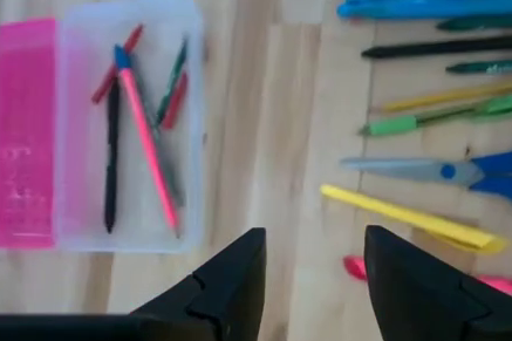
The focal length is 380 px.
Should the operator aim the camera further right or left to push the blue scissors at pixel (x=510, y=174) out of the frame sooner?
[A] right [B] left
-> B
To approach the blue scissors from its side facing toward the gripper, should you come in from the left or right, in the camera's view?
[A] right [B] left
-> B
